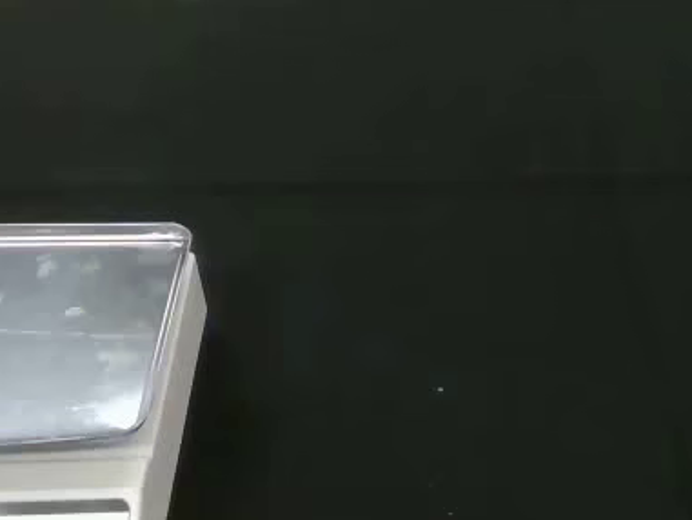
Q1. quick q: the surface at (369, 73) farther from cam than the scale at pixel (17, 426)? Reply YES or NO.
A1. YES.

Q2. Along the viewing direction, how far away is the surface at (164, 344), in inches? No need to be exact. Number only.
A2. 23

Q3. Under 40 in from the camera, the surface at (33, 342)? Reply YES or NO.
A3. YES.

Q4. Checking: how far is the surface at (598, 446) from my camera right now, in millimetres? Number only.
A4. 623

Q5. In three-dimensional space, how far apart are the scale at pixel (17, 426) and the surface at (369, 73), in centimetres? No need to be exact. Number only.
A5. 46

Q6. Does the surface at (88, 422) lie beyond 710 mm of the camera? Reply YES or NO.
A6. NO.

